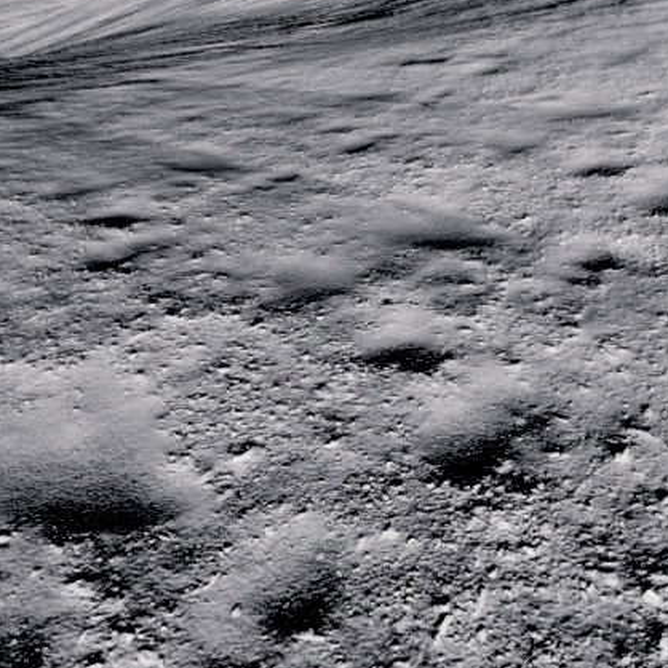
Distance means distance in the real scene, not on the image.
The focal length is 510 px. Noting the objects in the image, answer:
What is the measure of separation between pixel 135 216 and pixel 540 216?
15.4ft

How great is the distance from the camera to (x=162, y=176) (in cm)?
726

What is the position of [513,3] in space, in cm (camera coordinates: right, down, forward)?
(505, -924, 1494)

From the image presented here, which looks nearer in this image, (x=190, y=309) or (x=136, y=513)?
(x=136, y=513)

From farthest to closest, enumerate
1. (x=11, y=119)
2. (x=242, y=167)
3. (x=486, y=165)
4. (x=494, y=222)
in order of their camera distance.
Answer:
(x=11, y=119) > (x=242, y=167) > (x=486, y=165) > (x=494, y=222)

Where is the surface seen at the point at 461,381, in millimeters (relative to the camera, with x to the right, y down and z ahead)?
(920, 350, 3707)

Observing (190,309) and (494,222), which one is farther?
(494,222)

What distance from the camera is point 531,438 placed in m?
3.25

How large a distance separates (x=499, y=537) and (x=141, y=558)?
1.94 meters

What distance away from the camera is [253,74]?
12.8 meters

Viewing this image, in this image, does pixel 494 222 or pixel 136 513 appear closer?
pixel 136 513

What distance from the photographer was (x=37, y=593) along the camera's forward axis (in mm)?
2569

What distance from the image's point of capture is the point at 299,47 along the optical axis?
618 inches

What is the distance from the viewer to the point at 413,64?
11276 mm

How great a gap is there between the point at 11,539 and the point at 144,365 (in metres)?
1.49

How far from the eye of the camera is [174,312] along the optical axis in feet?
14.7

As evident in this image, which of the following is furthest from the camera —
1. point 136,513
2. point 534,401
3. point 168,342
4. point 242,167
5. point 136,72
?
point 136,72

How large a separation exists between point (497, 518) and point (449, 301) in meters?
2.16

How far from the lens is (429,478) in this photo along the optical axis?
3040mm

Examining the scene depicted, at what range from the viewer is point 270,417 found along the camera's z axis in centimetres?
349

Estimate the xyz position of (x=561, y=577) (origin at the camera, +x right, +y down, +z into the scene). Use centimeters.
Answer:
(114, 123, 252)

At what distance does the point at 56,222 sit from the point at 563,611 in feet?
20.7

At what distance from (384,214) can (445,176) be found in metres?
1.23
